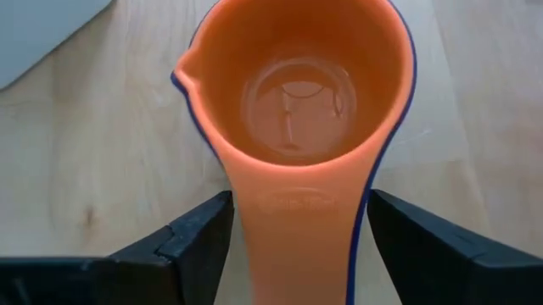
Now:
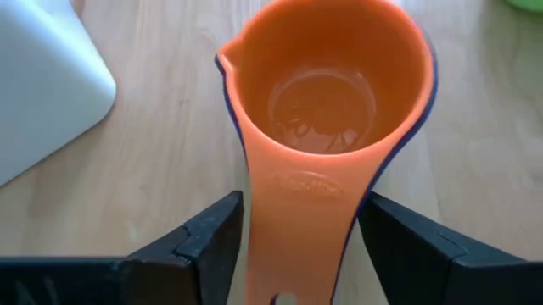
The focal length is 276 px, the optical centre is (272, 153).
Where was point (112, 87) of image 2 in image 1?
out of view
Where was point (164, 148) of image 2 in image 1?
[175, 21]
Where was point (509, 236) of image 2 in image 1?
[506, 53]
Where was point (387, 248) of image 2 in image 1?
on the gripper
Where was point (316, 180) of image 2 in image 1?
moved
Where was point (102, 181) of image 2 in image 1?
[119, 59]
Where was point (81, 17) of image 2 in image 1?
out of view
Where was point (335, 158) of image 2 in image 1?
moved
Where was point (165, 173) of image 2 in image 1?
[180, 42]
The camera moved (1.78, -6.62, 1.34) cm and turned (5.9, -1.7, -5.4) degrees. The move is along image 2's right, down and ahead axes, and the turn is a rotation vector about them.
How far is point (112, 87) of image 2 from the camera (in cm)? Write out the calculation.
In image 1: out of view, so can't triangulate
Depth by eye ≈ 17.7 cm
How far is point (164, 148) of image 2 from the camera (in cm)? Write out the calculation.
In image 1: (175, 21)
Lens distortion: small
Corrected for the turn = (175, 21) rotated by (-5.9, 1.7, 5.4) degrees = (199, 48)
Disparity in y = 48 − 148 = -100 px
Pixels from centre = 48 − 153 = -105 px
Depth = (focal length × move down − pixels from centre × move ahead) / disparity = (276 × (-6.62) − (-105) × 1.34) / (-100) = (-1827.12 − (-140.7)) / (-100) = -1686.42 / (-100) = 16.9 cm
